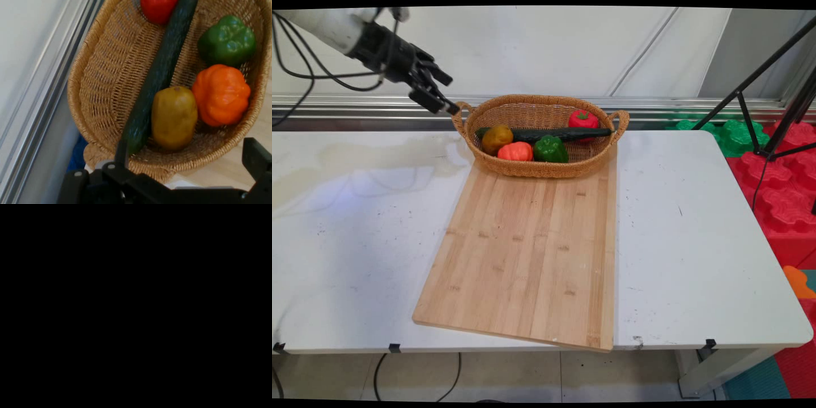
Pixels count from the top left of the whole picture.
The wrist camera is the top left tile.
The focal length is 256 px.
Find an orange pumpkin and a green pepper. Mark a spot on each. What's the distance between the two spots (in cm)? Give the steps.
Orange pumpkin: at (221, 94), depth ≈ 32.1 cm
Green pepper: at (227, 40), depth ≈ 34.8 cm
Difference in the image plane ≈ 7.5 cm
Depth difference = 34.8 − 32.1 = 2.7 cm
Total distance = √(difference in the image plane² + depth difference²) = √(7.5² + 2.7²) = 8.0 cm
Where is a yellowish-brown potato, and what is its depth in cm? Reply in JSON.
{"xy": [174, 117], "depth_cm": 31.9}
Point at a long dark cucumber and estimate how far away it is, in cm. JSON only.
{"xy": [163, 68], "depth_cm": 38.3}
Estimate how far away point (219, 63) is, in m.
0.366
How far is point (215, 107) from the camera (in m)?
0.325
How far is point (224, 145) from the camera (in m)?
0.297
